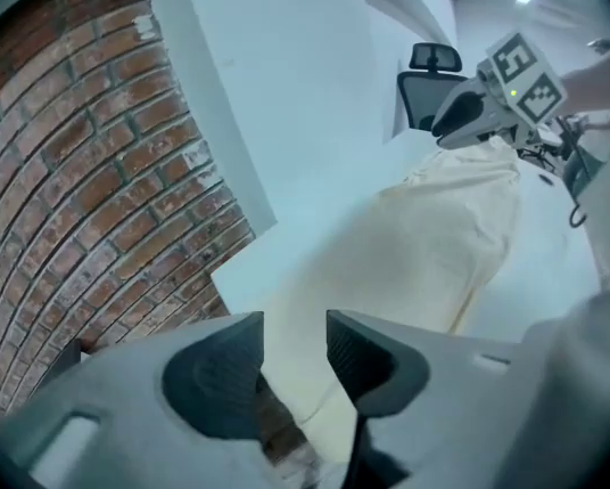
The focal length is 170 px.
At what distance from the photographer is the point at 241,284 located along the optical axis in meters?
0.230

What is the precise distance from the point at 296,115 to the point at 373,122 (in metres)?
0.249

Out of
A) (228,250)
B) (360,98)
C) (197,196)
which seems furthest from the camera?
(228,250)

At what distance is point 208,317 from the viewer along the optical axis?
0.547 m

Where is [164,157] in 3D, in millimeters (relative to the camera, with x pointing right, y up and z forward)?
(-294, 178, 269)

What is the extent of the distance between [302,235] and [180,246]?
0.333 metres

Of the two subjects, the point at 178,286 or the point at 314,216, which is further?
the point at 178,286

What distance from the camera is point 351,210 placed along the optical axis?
287 millimetres

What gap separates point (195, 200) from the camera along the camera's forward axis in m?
0.358

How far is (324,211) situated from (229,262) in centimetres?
18.5

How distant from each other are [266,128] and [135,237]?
378 millimetres

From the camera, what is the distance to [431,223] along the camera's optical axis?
22.4 centimetres

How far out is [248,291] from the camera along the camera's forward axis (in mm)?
220

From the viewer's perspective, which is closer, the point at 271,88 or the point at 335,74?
the point at 271,88

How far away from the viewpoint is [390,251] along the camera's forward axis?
214 mm

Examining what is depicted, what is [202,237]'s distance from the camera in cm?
41.2

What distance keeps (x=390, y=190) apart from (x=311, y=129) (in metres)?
0.182

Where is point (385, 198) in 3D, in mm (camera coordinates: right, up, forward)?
(143, 79, 285)

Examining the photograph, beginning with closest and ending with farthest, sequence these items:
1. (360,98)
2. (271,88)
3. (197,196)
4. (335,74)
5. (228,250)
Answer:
(271,88)
(335,74)
(360,98)
(197,196)
(228,250)

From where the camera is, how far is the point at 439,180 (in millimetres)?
283

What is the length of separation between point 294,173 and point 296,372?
270mm

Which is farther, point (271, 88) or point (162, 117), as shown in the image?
point (162, 117)

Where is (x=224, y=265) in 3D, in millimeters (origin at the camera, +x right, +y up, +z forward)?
(-131, -35, 266)
